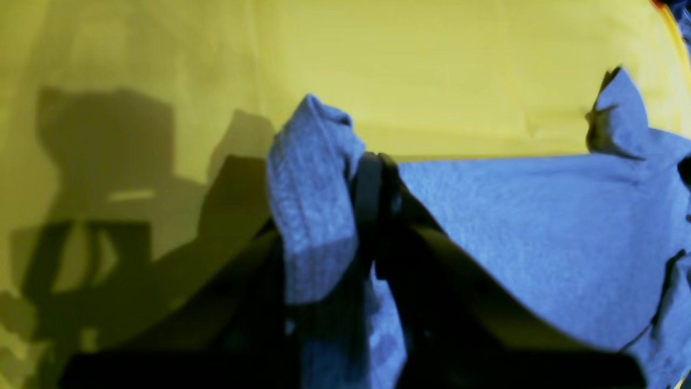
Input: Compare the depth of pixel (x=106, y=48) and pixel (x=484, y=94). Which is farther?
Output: pixel (x=484, y=94)
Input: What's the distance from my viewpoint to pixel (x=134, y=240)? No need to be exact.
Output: 12 cm
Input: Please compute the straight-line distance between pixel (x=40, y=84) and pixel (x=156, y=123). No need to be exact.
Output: 4 cm
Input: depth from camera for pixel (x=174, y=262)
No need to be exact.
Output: 13 cm
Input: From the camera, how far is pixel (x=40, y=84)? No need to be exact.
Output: 11 cm
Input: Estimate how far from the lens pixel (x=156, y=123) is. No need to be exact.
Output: 13 cm
